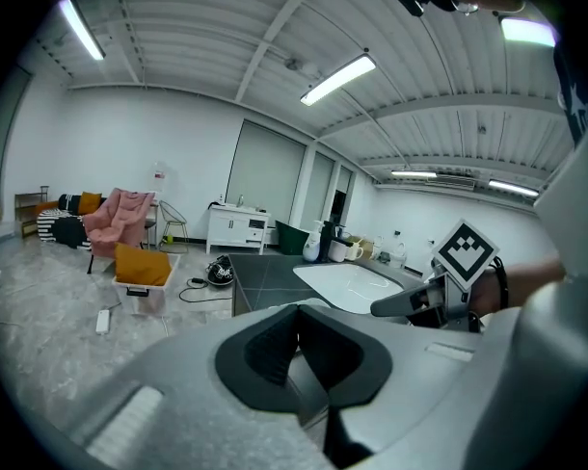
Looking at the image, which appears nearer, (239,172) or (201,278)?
(201,278)

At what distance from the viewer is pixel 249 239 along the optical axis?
8.232 ft

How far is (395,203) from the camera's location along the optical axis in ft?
13.670

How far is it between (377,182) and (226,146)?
484.6 cm

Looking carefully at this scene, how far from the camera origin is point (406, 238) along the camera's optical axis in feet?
12.647

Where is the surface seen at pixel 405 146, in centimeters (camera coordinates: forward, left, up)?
(244.2, -245.9, 197.2)

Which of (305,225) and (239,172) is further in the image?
(305,225)

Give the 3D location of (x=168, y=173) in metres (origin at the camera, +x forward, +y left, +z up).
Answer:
(1.907, 2.129, 1.036)

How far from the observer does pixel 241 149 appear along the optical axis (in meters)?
2.576

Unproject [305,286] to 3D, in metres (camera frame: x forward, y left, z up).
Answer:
(0.388, -0.030, -0.143)

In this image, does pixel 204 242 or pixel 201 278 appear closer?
pixel 201 278

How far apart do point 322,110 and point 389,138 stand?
1.374 metres

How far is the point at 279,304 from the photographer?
11.28 inches

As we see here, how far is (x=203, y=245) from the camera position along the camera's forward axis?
243.8 cm

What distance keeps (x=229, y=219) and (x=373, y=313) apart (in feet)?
7.864

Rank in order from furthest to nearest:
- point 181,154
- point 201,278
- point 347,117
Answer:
1. point 347,117
2. point 181,154
3. point 201,278

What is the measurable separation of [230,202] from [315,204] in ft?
7.158

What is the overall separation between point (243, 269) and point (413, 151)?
4078mm

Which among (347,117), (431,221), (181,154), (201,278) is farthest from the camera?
(431,221)

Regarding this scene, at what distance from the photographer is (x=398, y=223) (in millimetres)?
4071

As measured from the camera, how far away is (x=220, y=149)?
230.1 cm

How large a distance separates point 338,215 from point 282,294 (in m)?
4.507

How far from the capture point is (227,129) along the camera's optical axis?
2.251 metres
